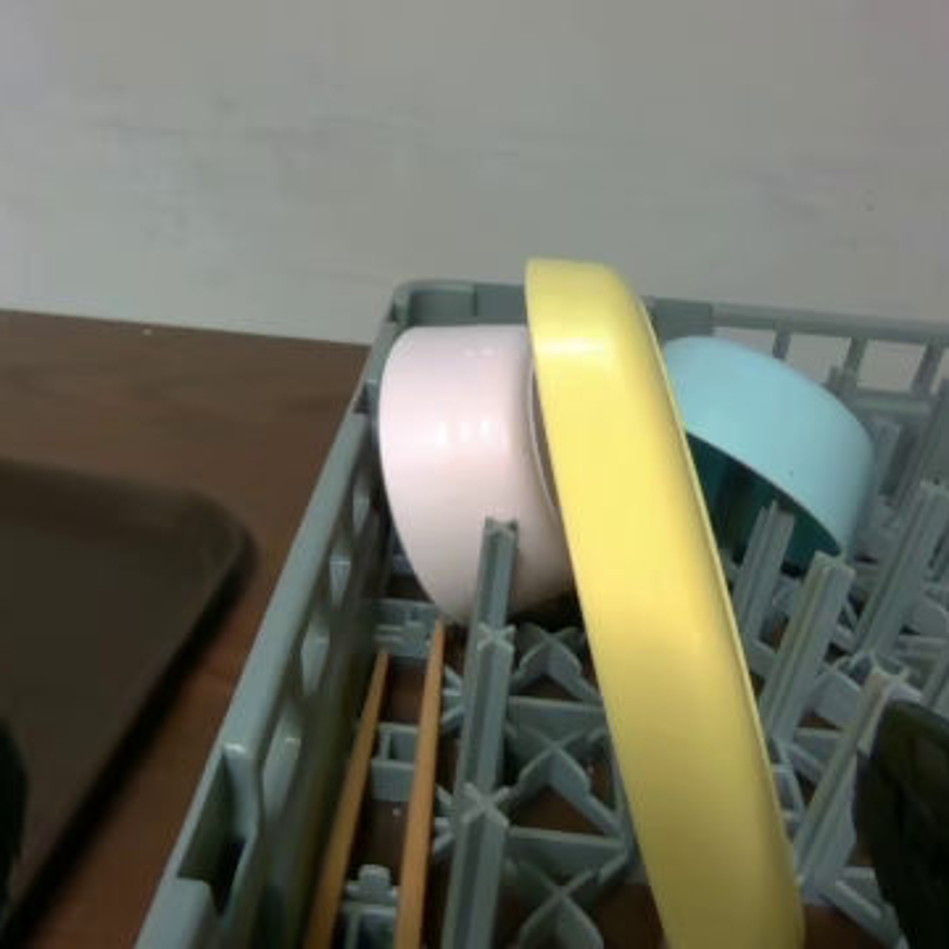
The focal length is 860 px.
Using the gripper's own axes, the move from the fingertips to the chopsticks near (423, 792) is 0.2 cm left, 13.4 cm down and 13.2 cm forward.
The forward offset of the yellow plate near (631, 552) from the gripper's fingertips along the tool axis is 4.7 cm.
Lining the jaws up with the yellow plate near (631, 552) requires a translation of 3.2 cm right and 0.2 cm up.
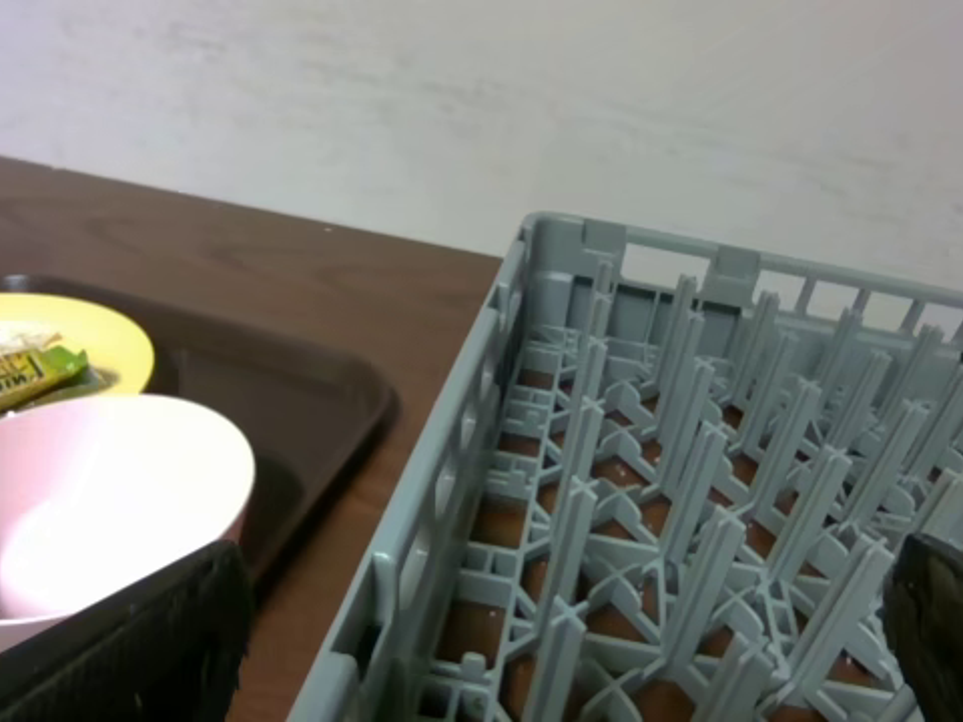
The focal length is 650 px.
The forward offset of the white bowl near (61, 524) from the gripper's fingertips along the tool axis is 14.5 cm.
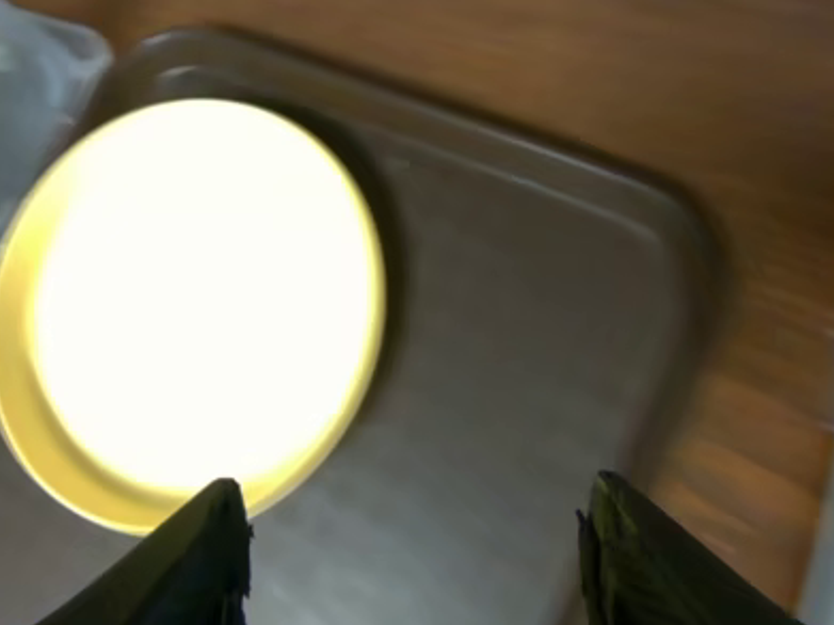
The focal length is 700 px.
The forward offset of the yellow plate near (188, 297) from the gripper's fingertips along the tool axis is 20.6 cm.
